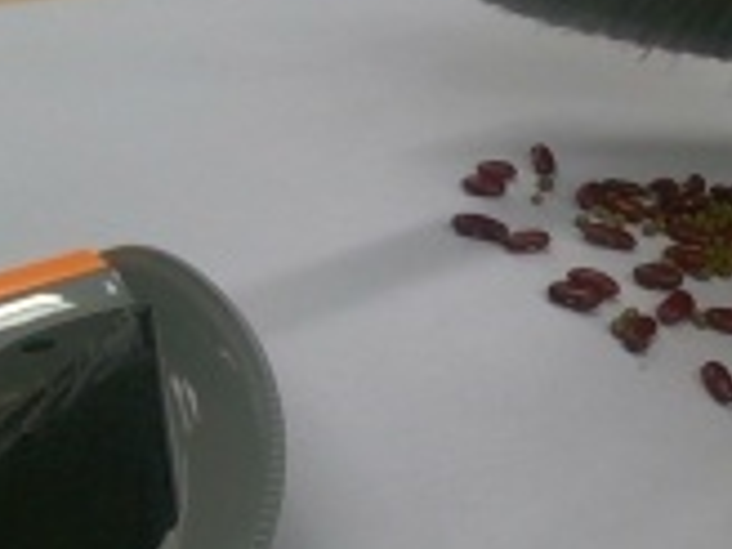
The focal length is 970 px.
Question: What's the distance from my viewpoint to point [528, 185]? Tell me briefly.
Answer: Point [528, 185] appears at a camera distance of 0.334 m.

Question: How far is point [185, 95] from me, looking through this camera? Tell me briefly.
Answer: Point [185, 95] sits 0.360 m from the camera.

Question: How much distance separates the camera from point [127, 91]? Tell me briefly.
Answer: The range from the camera to point [127, 91] is 0.360 m.

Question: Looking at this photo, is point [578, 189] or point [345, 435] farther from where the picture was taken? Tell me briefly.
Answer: Between point [345, 435] and point [578, 189], the one that lies farther from the camera is point [578, 189].

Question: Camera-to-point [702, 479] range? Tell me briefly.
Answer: From the viewpoint of this photo, point [702, 479] is 0.224 m away.

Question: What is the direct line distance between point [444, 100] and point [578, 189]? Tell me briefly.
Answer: Between point [444, 100] and point [578, 189], the distance is 0.075 m.

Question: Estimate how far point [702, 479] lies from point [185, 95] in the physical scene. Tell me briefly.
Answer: Straight-line distance, point [185, 95] to point [702, 479]: 0.227 m.

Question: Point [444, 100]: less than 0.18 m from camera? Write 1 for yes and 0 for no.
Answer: 0

